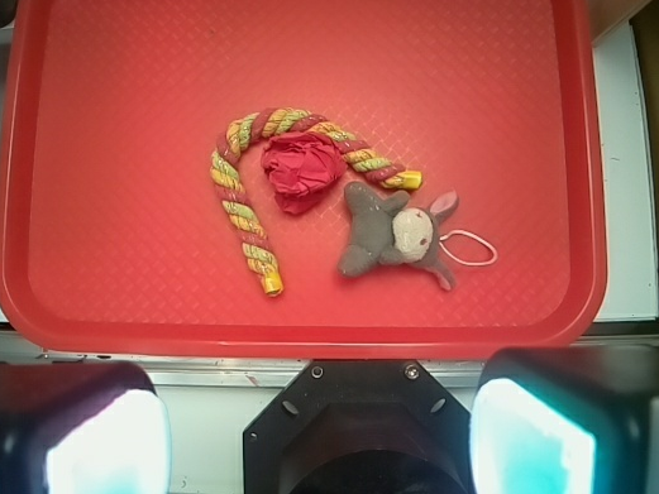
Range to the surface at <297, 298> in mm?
About 286 mm from the camera.
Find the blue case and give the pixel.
I don't see a blue case.
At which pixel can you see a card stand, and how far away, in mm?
I can't see the card stand here.
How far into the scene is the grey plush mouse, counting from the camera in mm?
Looks like 265 mm.
